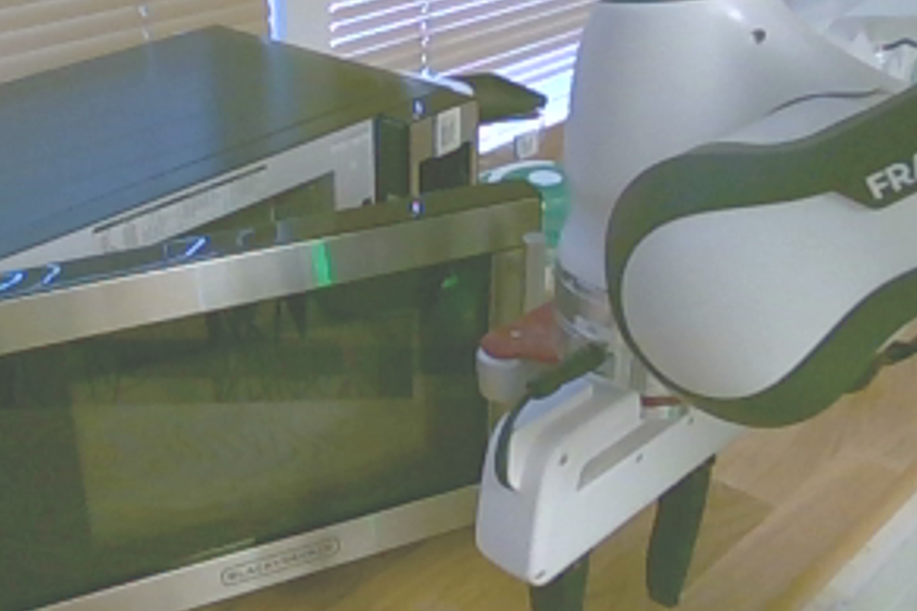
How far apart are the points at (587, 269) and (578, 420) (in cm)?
6.5
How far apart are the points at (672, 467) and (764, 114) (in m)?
0.20
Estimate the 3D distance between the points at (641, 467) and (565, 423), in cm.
7.1
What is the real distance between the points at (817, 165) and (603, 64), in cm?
14.3
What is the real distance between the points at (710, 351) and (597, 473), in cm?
16.4
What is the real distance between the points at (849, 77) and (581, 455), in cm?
19.1
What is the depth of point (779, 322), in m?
0.40
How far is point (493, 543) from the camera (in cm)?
55.6
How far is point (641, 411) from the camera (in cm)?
57.2
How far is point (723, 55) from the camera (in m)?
0.50
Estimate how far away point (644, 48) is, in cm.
50.3
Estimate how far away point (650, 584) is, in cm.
69.0
